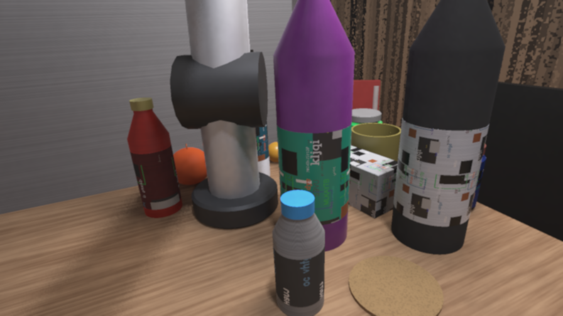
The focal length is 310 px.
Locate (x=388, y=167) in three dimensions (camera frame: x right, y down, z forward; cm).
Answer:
(15.3, 1.4, 44.3)

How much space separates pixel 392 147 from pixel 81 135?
29.21 inches

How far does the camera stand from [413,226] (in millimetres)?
374

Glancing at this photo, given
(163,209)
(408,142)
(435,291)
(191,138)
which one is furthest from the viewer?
(191,138)

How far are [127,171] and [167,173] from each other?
0.48 meters

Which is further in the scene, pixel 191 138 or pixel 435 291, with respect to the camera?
pixel 191 138

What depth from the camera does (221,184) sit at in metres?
0.44

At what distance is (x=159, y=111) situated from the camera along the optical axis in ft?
2.78

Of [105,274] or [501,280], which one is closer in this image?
[501,280]

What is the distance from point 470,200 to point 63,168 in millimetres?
889

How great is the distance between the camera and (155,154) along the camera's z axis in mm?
442

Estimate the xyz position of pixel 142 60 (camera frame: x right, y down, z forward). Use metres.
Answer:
(-0.354, -0.248, 0.791)

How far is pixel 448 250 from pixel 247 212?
256 mm

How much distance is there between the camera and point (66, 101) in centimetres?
75.2

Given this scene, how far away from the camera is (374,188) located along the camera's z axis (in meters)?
0.43

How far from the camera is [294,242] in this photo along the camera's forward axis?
10.55 inches

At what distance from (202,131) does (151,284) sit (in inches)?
7.89

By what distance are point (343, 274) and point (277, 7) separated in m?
0.78

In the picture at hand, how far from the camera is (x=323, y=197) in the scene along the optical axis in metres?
0.36

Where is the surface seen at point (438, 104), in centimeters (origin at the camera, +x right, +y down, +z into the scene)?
(15.8, -5.4, 31.3)

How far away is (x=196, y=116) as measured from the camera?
1.311 feet

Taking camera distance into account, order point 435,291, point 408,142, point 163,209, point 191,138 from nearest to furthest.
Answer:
point 435,291 → point 408,142 → point 163,209 → point 191,138
